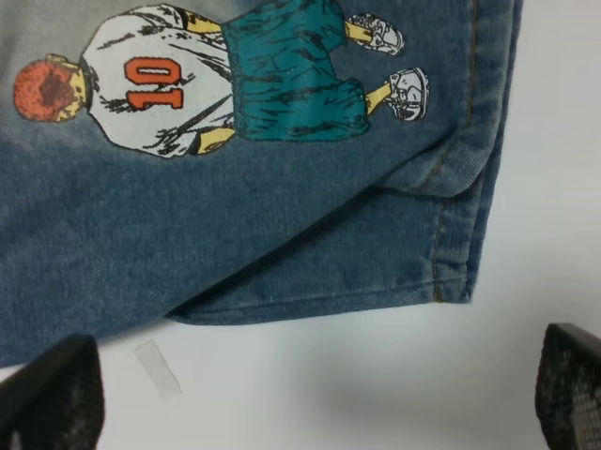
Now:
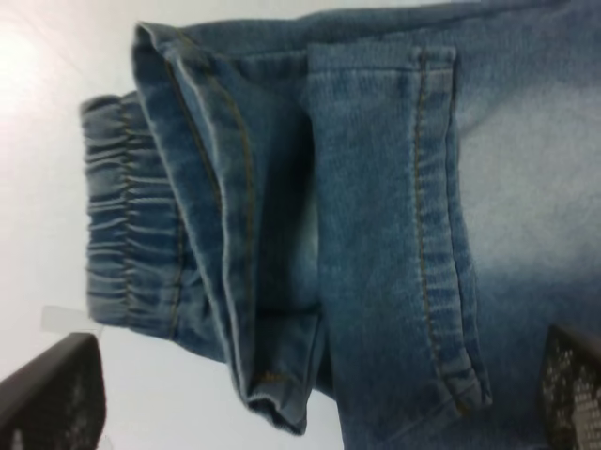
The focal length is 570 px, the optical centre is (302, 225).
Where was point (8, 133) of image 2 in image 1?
out of view
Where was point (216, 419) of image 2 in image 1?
out of view
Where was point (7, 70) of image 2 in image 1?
out of view
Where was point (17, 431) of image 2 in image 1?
on the gripper
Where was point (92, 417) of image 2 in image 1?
on the gripper
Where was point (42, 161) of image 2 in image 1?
out of view
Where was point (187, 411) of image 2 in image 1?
out of view
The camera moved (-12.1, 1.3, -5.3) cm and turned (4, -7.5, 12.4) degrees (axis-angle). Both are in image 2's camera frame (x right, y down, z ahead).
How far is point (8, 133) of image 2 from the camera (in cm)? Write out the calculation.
In image 1: out of view, so can't triangulate
Depth by eye ≈ 28.3 cm
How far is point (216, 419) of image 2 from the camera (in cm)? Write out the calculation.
In image 1: out of view, so can't triangulate
Depth by eye ≈ 31.7 cm
